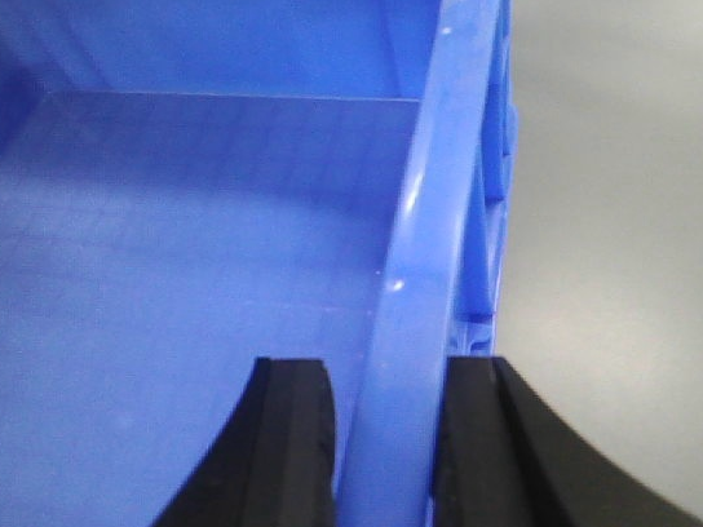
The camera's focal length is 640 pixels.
Question: How far is the surface at (53, 475) located from the bin seen at (193, 260) (centimeters)? Roughly is fine. Digits only.
Answer: 11

Question: which one is more distant the bin seen at (193, 260) or the surface at (478, 102)
Answer: bin seen at (193, 260)

Question: What's the depth to the surface at (189, 153) (centimeters)? Roughly is fine. Digits only.
Answer: 38

Question: How far away does the surface at (159, 185) sit from the point where this was shot (centimeters)? Roughly is fine. Digits only.
Answer: 36

